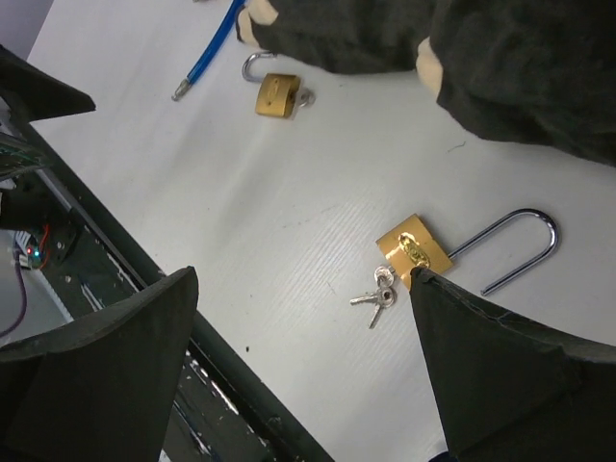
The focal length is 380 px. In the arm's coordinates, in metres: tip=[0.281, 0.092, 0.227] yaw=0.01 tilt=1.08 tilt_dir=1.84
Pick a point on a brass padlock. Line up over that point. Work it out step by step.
Brass padlock: at (281, 93)
Spot straight below the gripper: (407, 278)
Error right in the picture: about -0.124 m
Error up in the picture: about 0.199 m
Picture right, in the arm's axes = (cos(yaw), sin(yaw)) = (cos(0.01), sin(0.01)) = (1.000, 0.010)
Picture up, in the arm's axes = (-sin(yaw), cos(yaw)) = (-0.010, 1.000)
Move = error right * picture right + error up * picture up = -0.124 * (1.000, 0.010) + 0.199 * (-0.010, 1.000) = (-0.126, 0.198) m
New position = tip + move = (0.281, 0.092) + (-0.126, 0.198) = (0.155, 0.290) m
Length of the move = sqrt((-0.126)^2 + 0.198^2) = 0.235 m
Lined up to begin with (within 0.02 m)? 0.235 >= 0.02, so no
